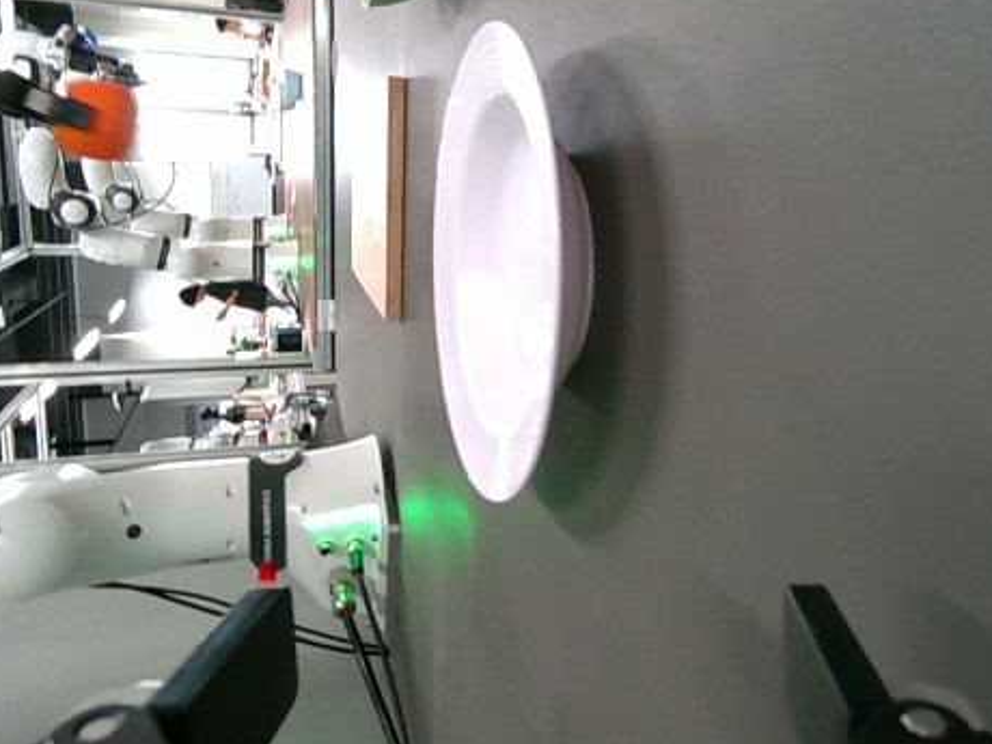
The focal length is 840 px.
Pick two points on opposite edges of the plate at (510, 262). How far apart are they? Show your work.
Actual size ≈ 18.9 cm
Edge pixels: (514, 29), (514, 497)
Size in the image = 497 - 29 = 468 px
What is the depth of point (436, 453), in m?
0.67
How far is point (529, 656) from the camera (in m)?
0.45
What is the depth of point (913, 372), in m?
0.18
